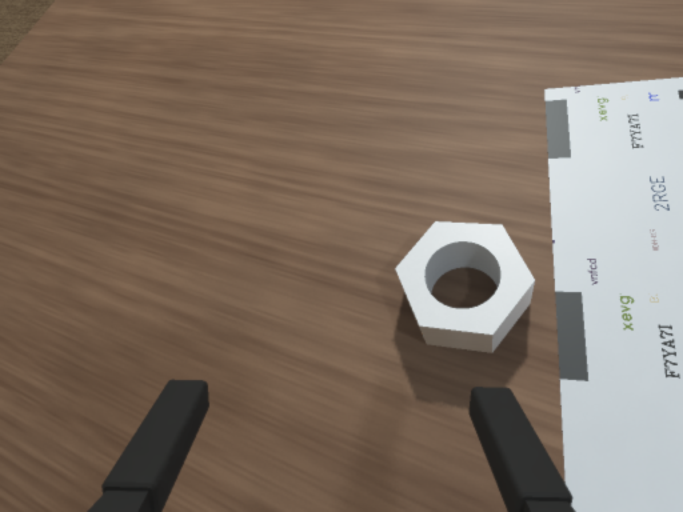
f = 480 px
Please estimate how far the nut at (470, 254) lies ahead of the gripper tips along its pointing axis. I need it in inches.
Around 2.8 inches to go.
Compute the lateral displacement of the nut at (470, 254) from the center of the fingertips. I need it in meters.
Something like 0.045 meters right.
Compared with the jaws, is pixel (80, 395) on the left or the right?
Left for pixel (80, 395).
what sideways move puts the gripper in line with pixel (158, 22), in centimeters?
Around 12.0 centimeters left.
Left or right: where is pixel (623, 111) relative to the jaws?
Right, as far as I can tell.
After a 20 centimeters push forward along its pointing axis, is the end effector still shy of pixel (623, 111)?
No
